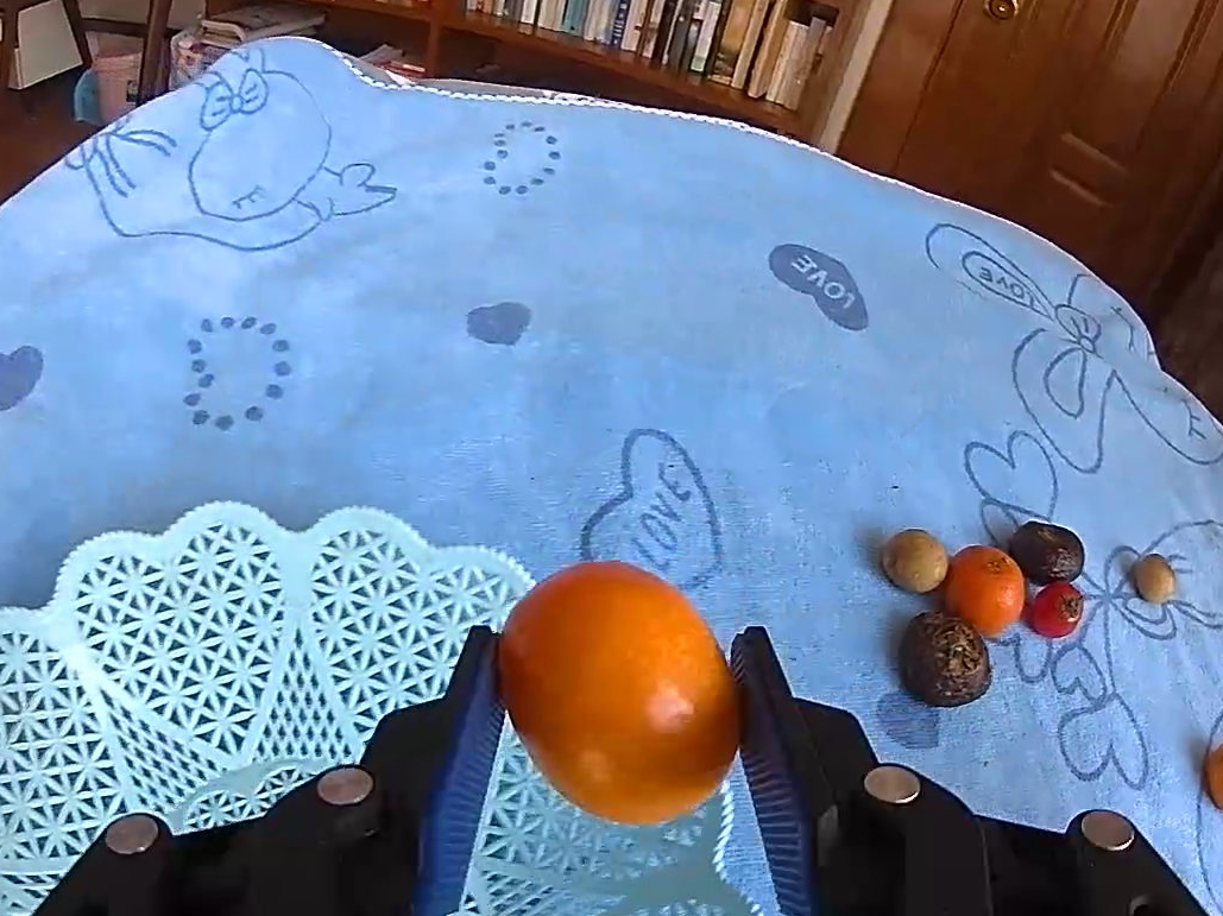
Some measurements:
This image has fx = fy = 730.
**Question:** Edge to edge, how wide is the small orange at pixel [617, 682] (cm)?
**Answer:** ~3.3 cm.

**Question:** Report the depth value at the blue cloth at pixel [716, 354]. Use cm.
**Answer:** ~36.5 cm.

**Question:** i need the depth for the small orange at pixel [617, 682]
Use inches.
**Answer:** ~4.0 in.

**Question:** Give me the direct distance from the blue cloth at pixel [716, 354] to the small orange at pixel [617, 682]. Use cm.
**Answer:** ~28.1 cm.

